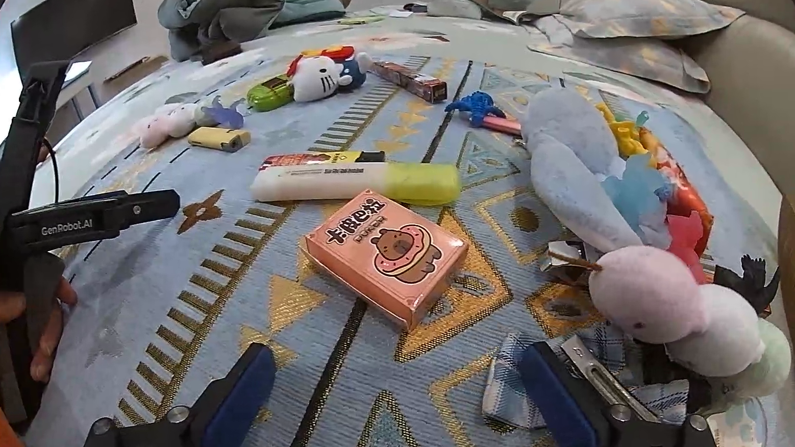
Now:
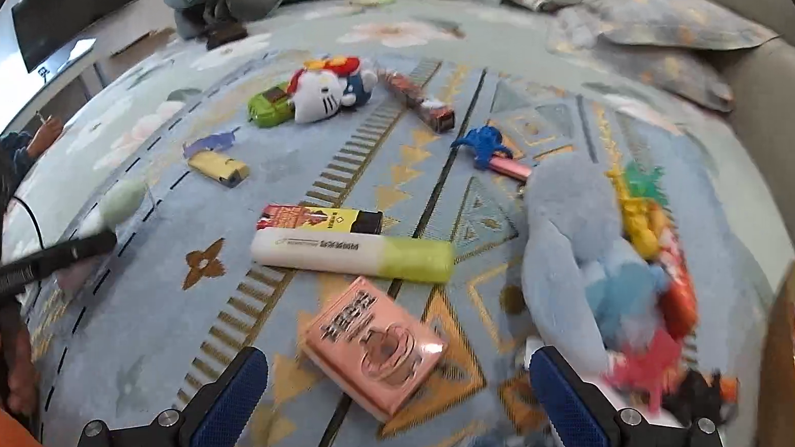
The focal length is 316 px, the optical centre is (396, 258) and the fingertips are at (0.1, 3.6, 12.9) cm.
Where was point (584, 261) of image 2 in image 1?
[590, 168]
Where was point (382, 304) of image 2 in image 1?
[393, 209]
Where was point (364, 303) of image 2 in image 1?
[373, 208]
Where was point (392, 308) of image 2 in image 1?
[404, 213]
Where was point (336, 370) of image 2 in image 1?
[344, 274]
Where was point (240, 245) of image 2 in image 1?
[240, 194]
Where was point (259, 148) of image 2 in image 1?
[259, 124]
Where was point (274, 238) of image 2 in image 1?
[277, 172]
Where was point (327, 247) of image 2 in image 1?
[332, 173]
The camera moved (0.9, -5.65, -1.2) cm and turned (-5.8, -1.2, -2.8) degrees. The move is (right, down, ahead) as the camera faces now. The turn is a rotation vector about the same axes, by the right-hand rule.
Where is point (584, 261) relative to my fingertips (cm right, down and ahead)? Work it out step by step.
Match in image 1: (590, 168)
Lens distortion: too large to triangulate
Depth by eye: about 14.1 cm
Right of the camera: about 9.6 cm
Down from the camera: about 0.1 cm
From the fingertips = (right, down, depth) - fingertips = (9.6, 0.1, 14.1) - (0.1, 3.6, 12.9) = (9.5, -3.5, 1.2) cm
Between the fingers? no
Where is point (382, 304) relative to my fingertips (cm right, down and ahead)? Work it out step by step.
Match in image 1: (393, 209)
Lens distortion: small
With the camera's turn undone = (393, 209) rotated by (5.8, 1.2, 2.8) degrees = (403, 176)
Shift in y = 176 - 304 = -128 px
Pixels from centre = 176 - 258 = -82 px
Depth = (focal length * move down - pixels from centre * move ahead) / shift = (316 * (-5.65) - (-82) * (-1.2)) / (-128) = (-1785.4 - 98.4) / (-128) = -1883.8 / (-128) = 14.7 cm
Right of the camera = (x - centre x) * depth / focal length = (382 - 396) * 14.7 / 316 = -0.7 cm
Down from the camera = (y - centre y) * depth / focal length = (304 - 258) * 14.7 / 316 = 2.1 cm
From the fingertips = (right, down, depth) - fingertips = (-0.7, 2.1, 14.7) - (0.1, 3.6, 12.9) = (-0.8, -1.5, 1.8) cm
Between the fingers? no
